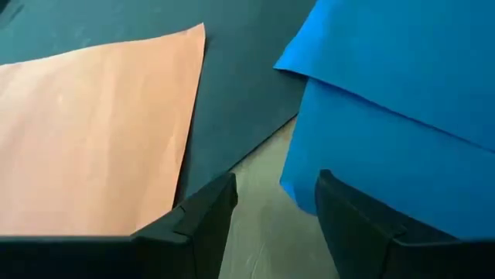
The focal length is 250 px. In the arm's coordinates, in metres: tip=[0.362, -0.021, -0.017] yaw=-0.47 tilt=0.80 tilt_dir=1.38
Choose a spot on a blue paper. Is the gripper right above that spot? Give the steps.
Blue paper: at (310, 193)
Going straight down, the gripper lands at: (272, 185)
Offset right in the picture ~ 0.016 m
Offset up in the picture ~ -0.005 m
Picture right, in the arm's axes = (cos(yaw), sin(yaw)) = (cos(-0.47), sin(-0.47)) = (0.892, -0.453)
Picture up, in the arm's axes = (-sin(yaw), cos(yaw)) = (0.453, 0.892)
Move = offset right * picture right + offset up * picture up = 0.016 * (0.892, -0.453) + (-0.005) * (0.453, 0.892) = (0.012, -0.012) m
Target = tip + move = (0.362, -0.021) + (0.012, -0.012) = (0.374, -0.033) m
Distance to move = sqrt(0.012**2 + (-0.012)**2) = 0.017 m
Lined up (within 0.02 m)? 0.017 < 0.02, so yes
